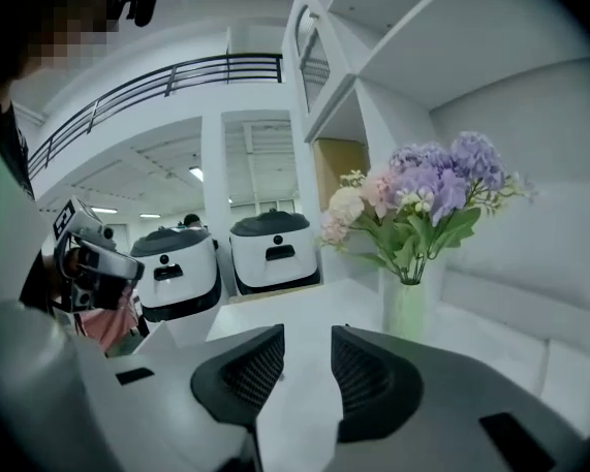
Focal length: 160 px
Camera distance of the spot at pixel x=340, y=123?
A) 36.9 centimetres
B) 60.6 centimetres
A
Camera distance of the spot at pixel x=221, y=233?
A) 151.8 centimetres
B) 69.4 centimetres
A
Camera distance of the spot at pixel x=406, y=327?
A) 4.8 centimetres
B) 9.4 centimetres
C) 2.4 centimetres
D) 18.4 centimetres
D
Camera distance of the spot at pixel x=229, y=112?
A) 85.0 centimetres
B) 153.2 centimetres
B
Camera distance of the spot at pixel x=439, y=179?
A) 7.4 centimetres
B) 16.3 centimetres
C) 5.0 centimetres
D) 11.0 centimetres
D
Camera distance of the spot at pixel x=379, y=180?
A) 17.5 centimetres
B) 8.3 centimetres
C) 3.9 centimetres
A
